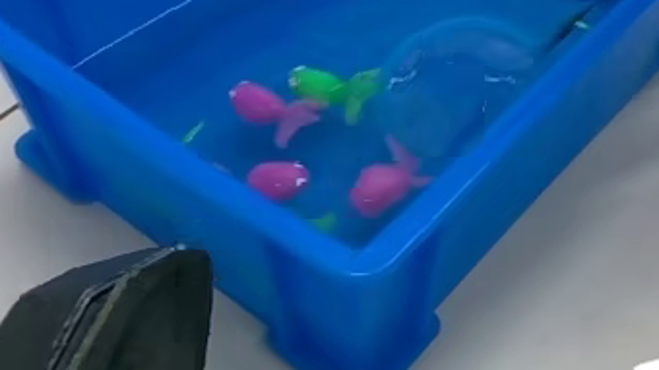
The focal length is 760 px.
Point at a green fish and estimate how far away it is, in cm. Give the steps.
Pixel: (320, 88)
Edges: (294, 94), (372, 98)
Apparent span = √((372 − 294)² + (98 − 94)²) = 78 px
Real span ≈ 3.2 cm
Distance = focal length × real span / apparent span = 760 × 3.2 / 78 = 31.2 cm
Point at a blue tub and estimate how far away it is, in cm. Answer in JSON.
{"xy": [70, 2], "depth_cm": 29.0}
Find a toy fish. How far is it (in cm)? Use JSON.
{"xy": [386, 185], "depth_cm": 28.7}
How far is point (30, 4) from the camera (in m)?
0.28
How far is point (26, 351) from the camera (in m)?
0.06
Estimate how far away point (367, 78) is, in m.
0.32
